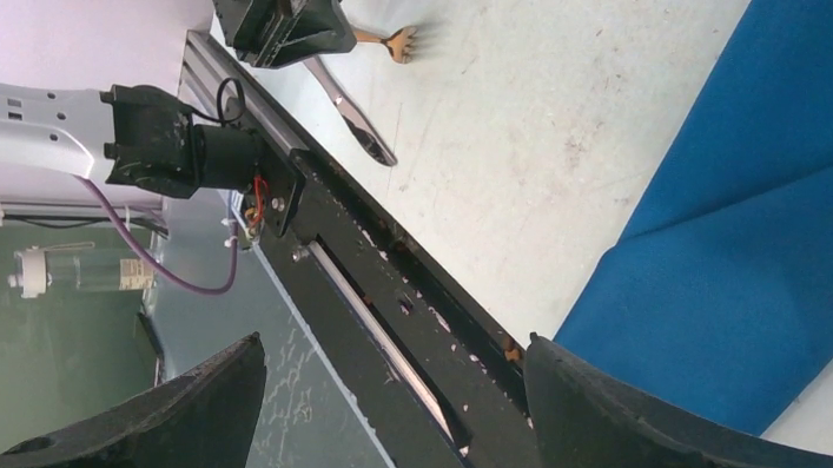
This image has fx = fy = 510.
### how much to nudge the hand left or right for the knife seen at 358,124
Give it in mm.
30 mm to the left

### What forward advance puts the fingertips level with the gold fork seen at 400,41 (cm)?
about 27.9 cm

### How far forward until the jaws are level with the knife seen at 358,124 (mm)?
about 271 mm

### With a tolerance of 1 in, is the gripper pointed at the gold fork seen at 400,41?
nope

